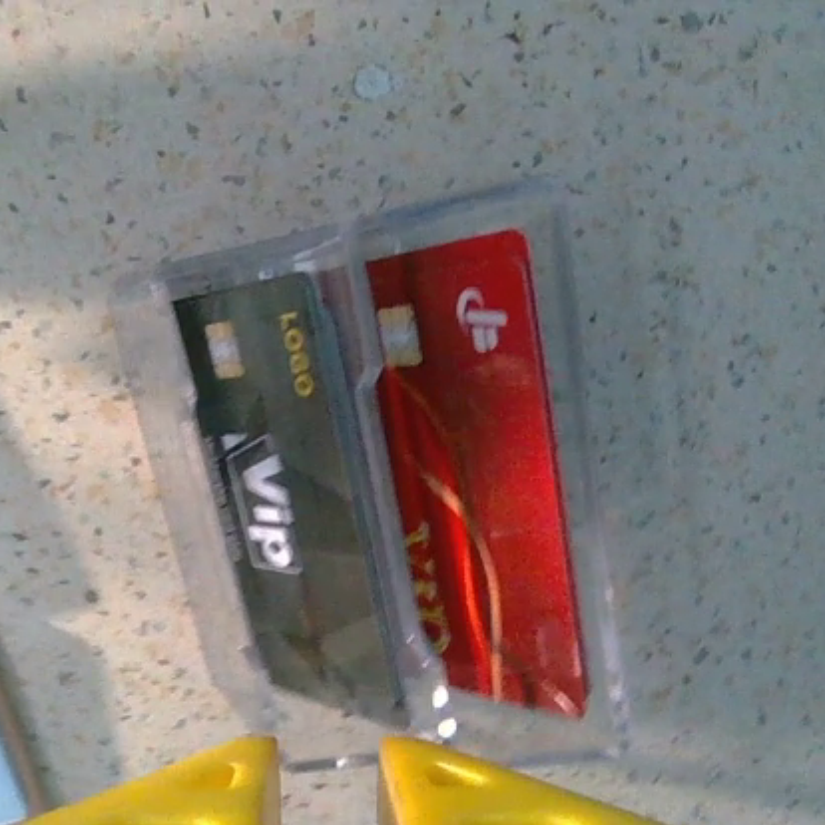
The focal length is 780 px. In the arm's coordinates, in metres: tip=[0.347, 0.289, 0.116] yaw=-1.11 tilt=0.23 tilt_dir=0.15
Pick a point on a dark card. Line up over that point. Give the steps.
Dark card: pixel (285, 519)
Going straight down, the gripper lands at: (302, 578)
Offset right in the image: about -0.003 m
Offset up in the image: about 0.012 m
Image right, in the arm's axes = (cos(yaw), sin(yaw)) = (cos(-1.11), sin(-1.11)) = (0.445, -0.896)
Image up, in the arm's axes = (-sin(yaw), cos(yaw)) = (0.896, 0.445)
Move = offset right * image right + offset up * image up = -0.003 * (0.445, -0.896) + 0.012 * (0.896, 0.445) = (0.009, 0.008) m
Goal = tip + move = (0.347, 0.289) + (0.009, 0.008) = (0.356, 0.297) m
Distance to move = sqrt(0.009^2 + 0.008^2) = 0.012 m
Already lined up (within 0.02 m)? 0.012 < 0.02, so yes
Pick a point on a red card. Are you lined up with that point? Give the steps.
Red card: pixel (485, 477)
Going straight down, the gripper lands at: (302, 578)
Offset right in the image: about 0.033 m
Offset up in the image: about 0.024 m
Image right, in the arm's axes = (cos(yaw), sin(yaw)) = (cos(-1.11), sin(-1.11)) = (0.445, -0.896)
Image up, in the arm's axes = (-sin(yaw), cos(yaw)) = (0.896, 0.445)
Move = offset right * image right + offset up * image up = 0.033 * (0.445, -0.896) + 0.024 * (0.896, 0.445) = (0.036, -0.019) m
Goal = tip + move = (0.347, 0.289) + (0.036, -0.019) = (0.383, 0.270) m
Distance to move = sqrt(0.036^2 + (-0.019)^2) = 0.041 m
Lined up (within 0.02 m)? 0.041 >= 0.02, so no
